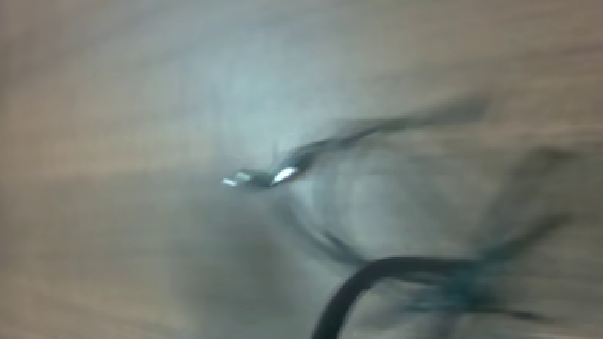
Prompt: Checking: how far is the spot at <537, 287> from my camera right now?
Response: ~307 mm

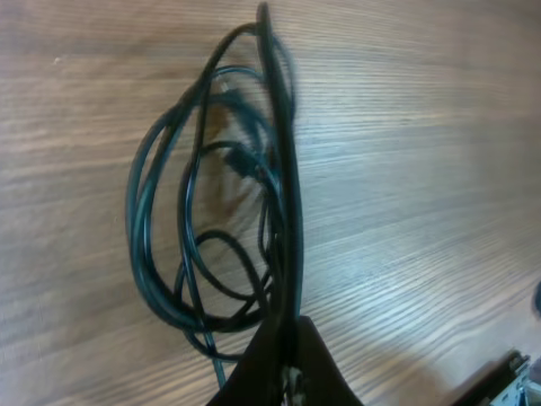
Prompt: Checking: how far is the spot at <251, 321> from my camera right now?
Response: ~239 mm

